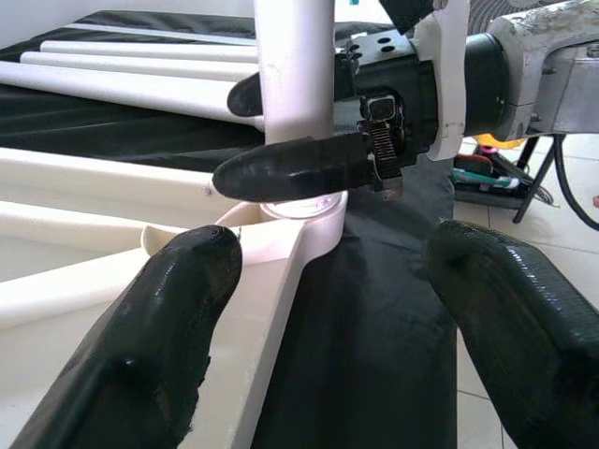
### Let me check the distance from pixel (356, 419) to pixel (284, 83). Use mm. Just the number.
174

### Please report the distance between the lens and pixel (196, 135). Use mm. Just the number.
397

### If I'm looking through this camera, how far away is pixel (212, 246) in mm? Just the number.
86

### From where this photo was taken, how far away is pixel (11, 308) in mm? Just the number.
211

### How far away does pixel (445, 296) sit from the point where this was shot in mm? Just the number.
93

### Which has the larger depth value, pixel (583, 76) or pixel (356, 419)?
pixel (356, 419)

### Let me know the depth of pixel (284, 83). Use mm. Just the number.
176

